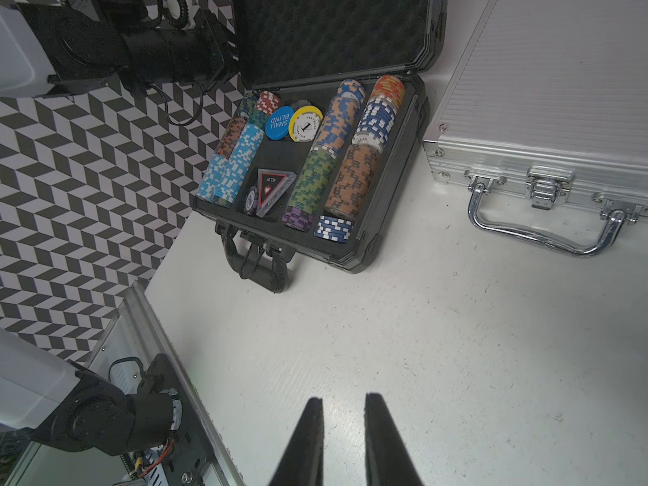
After a 10 cm push forward along its pointing axis, is the end effector still shy of the silver case seen at (x=570, y=95)? (Y/N)
Y.

After a 11 cm push forward along its pointing axis, is the end effector still shy of the handle seen at (x=480, y=186)? (Y/N)
Y.

Say whether the arm needs to shift left or right to align with the handle seen at (x=480, y=186).
right

Please report the left/right offset of the silver case seen at (x=570, y=95) from the gripper. Use cm. Roughly is fine.
18 right

